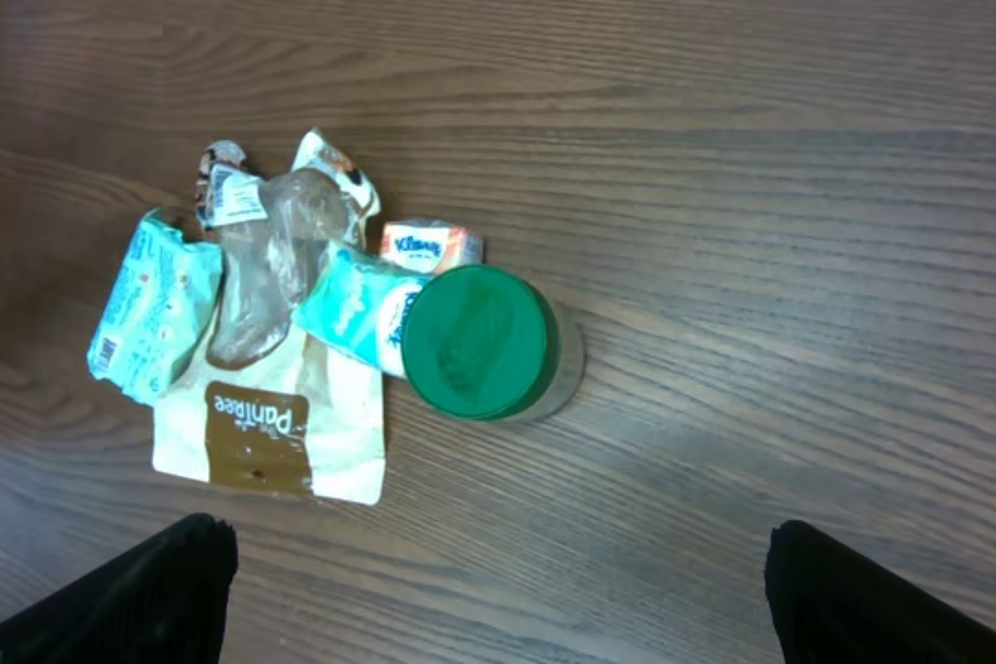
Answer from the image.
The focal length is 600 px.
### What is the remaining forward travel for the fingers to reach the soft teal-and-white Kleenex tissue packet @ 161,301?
0.279 meters

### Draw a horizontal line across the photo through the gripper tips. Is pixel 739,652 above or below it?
below

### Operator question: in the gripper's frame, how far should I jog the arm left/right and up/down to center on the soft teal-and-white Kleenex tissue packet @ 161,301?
0.225 meters left, 0.071 meters down

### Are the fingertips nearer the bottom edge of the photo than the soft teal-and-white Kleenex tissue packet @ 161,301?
yes

